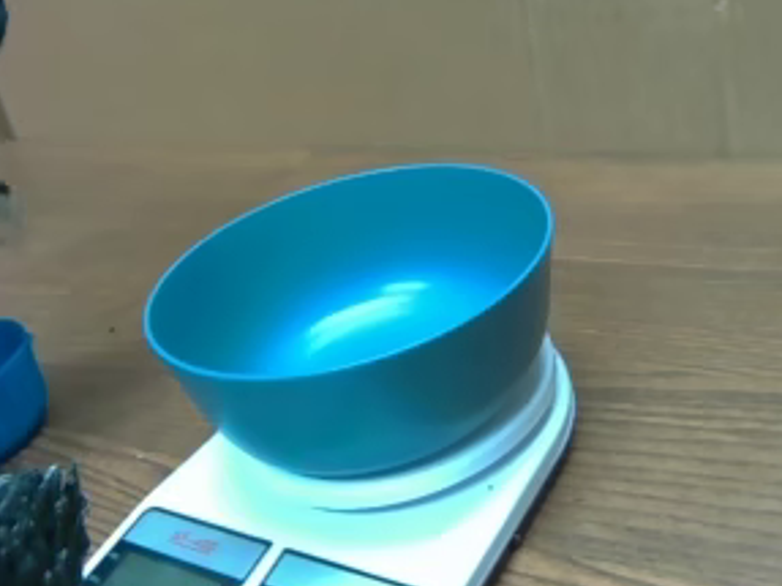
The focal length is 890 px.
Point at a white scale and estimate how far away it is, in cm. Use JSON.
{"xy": [271, 579], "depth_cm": 31.8}
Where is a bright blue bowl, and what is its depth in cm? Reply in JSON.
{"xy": [350, 317], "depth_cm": 43.3}
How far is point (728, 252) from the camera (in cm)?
52.1
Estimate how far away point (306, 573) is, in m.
0.317
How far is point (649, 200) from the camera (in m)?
0.601
